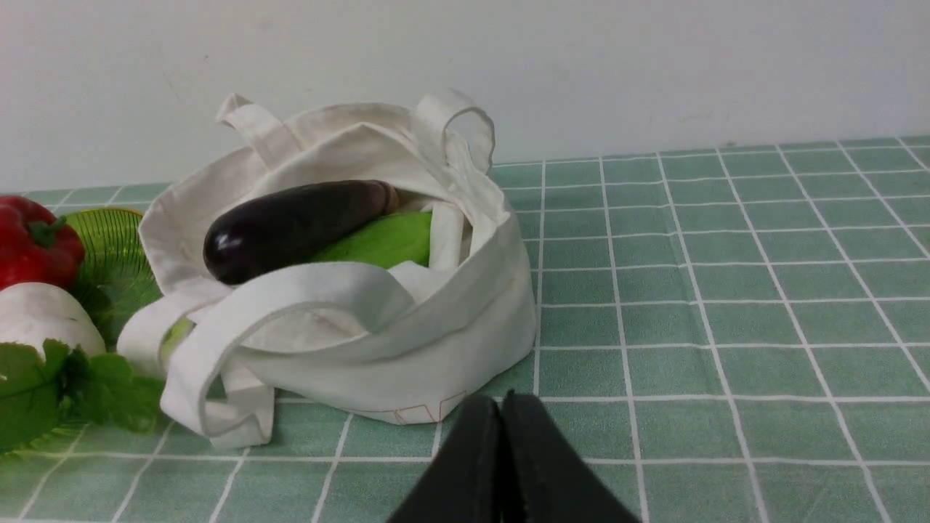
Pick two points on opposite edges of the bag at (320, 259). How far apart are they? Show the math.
True size ≈ 18.5 cm
Opposite edges: (157, 281), (520, 234)
Apparent size = √((520 - 157)² + (281 - 234)²) = 366 px
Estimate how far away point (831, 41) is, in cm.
54.1
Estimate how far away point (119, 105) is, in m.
0.613
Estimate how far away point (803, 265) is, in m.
0.440
